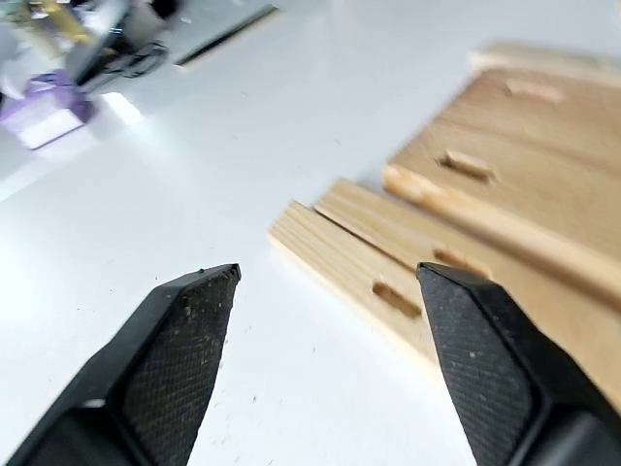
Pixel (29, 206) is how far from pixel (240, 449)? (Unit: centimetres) Roughly 40 centimetres in a straight line.
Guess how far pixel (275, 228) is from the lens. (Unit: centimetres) About 21 centimetres.
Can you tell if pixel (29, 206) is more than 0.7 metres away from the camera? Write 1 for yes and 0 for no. 0
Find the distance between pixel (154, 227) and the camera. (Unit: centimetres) 27 centimetres from the camera.
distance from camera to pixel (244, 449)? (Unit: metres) I'd say 0.15 metres.
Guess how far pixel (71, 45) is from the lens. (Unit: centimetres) Around 85 centimetres.
